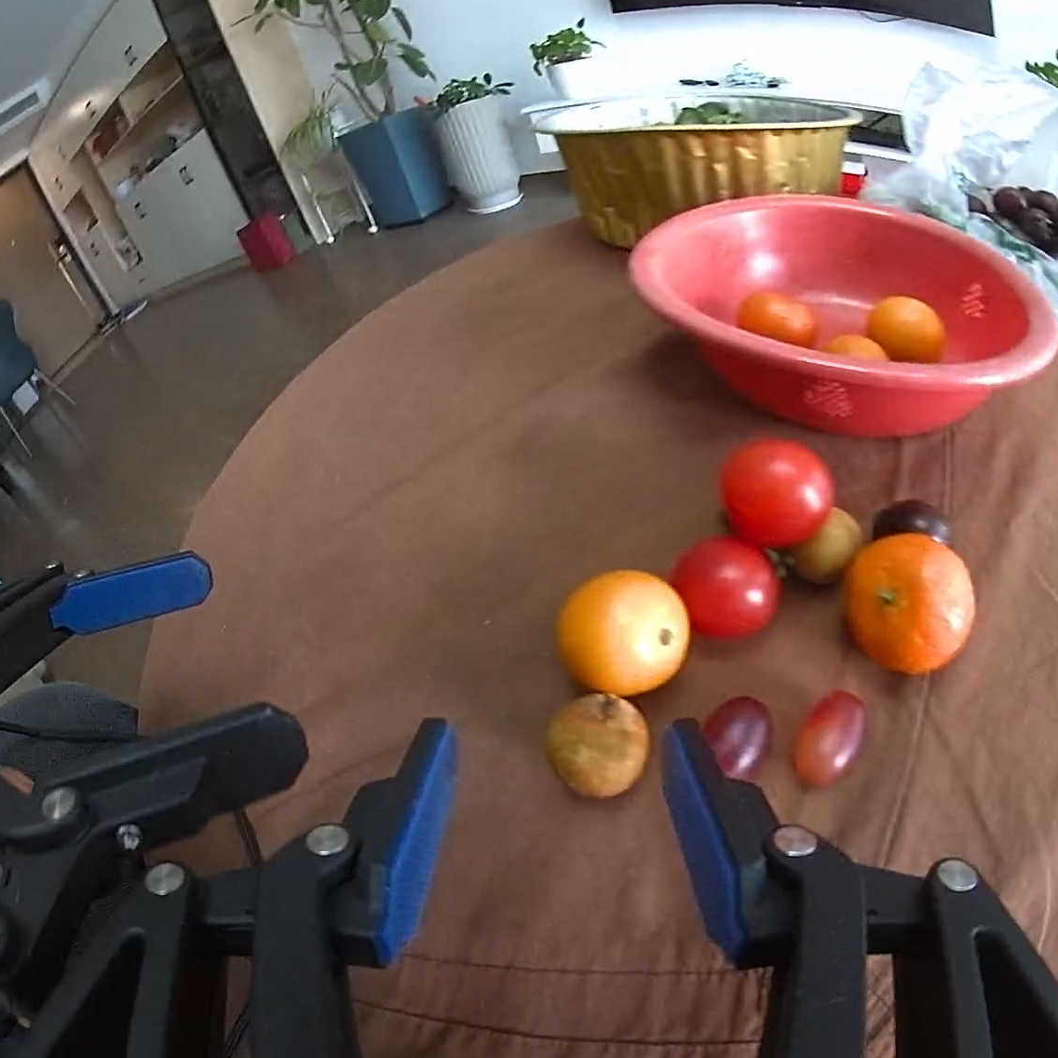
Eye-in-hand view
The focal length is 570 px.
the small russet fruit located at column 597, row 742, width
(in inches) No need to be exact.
~1 inch
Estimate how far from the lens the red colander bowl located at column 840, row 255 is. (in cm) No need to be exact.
~25 centimeters
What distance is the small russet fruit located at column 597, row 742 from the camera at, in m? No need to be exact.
~0.14 meters
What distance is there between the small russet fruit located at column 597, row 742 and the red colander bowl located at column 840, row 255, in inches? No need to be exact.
~12 inches
